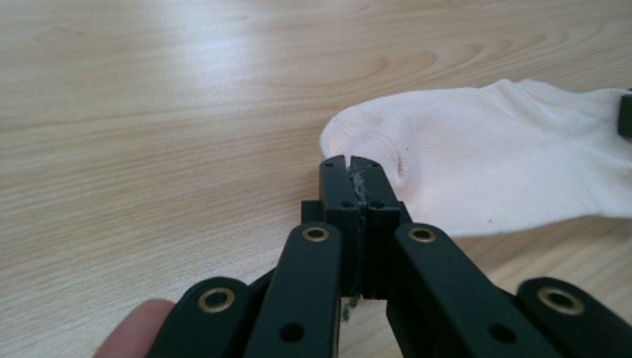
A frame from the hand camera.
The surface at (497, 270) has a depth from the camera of 14 centimeters.
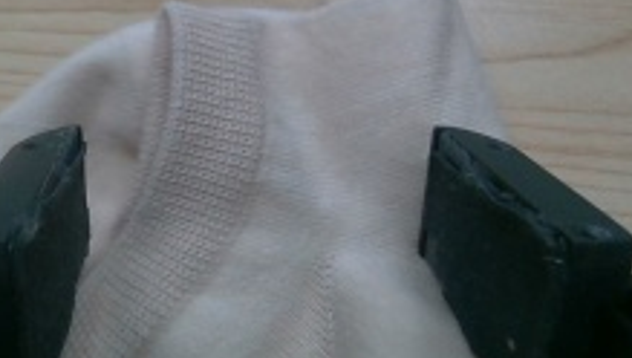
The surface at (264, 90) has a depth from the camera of 10 centimeters.
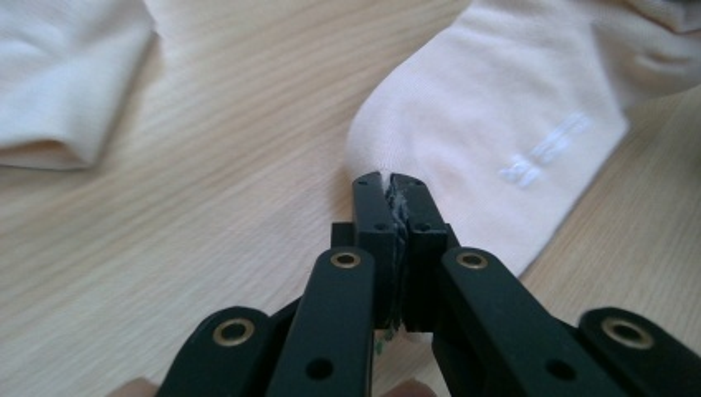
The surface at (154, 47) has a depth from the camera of 16 centimeters.
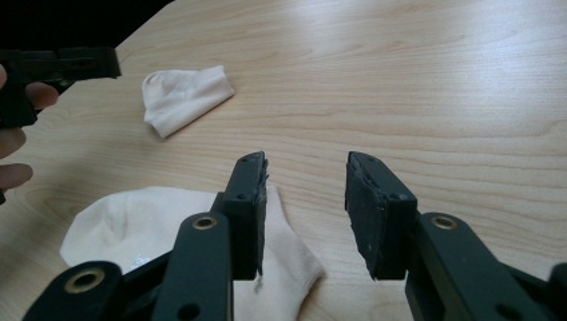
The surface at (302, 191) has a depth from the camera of 19 centimeters.
